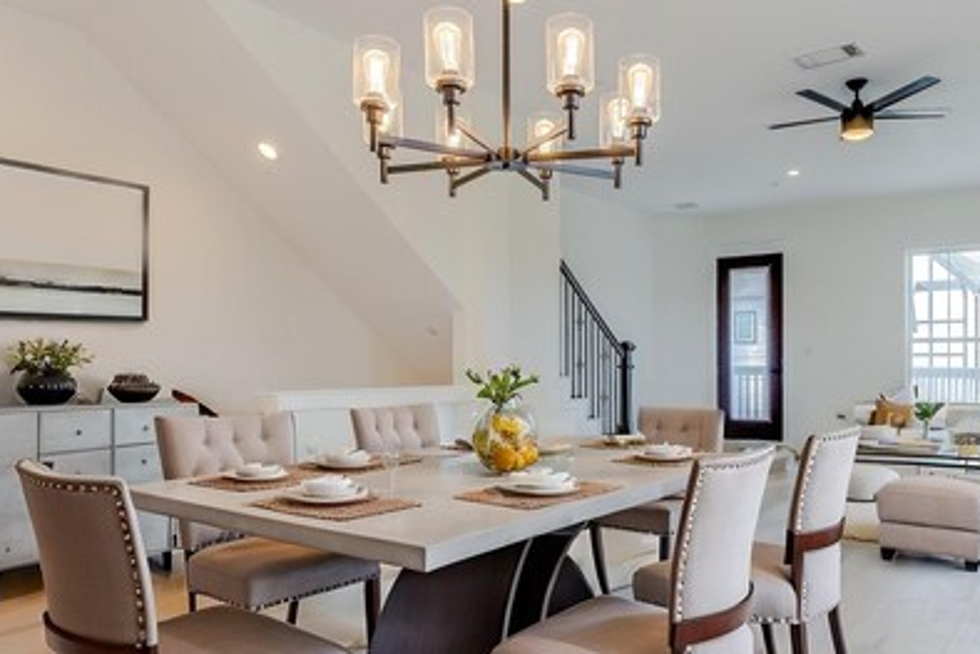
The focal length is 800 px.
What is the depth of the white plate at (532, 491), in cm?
209.0
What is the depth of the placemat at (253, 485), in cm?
231.2
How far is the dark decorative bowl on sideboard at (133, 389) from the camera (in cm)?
430.1
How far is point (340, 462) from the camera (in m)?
2.62
